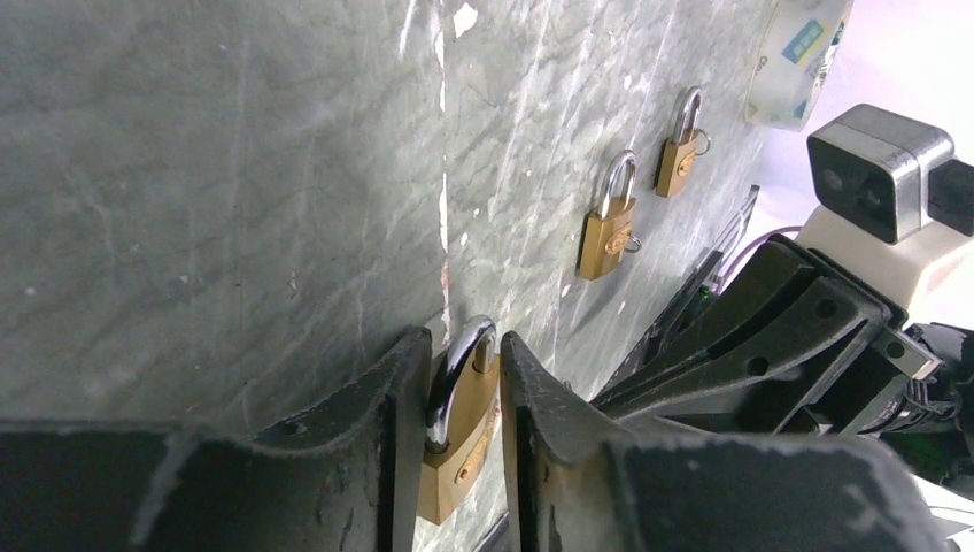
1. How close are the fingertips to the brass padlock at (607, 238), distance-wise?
10.5 centimeters
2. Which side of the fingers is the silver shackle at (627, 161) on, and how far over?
right: 7.0 centimeters
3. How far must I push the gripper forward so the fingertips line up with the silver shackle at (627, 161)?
10.5 centimeters
